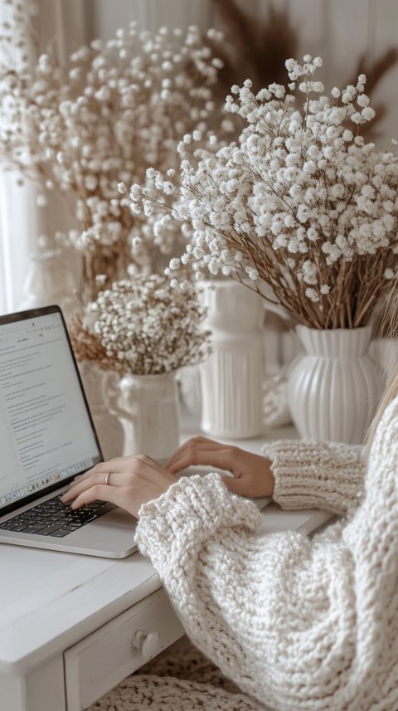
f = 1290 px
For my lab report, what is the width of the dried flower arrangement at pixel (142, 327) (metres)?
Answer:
~0.19 m
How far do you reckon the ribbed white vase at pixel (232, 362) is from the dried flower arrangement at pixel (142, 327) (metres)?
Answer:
~0.28 m
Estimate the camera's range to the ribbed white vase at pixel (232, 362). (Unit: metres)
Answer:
~2.05 m
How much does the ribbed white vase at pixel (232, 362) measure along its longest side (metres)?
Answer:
~0.25 m
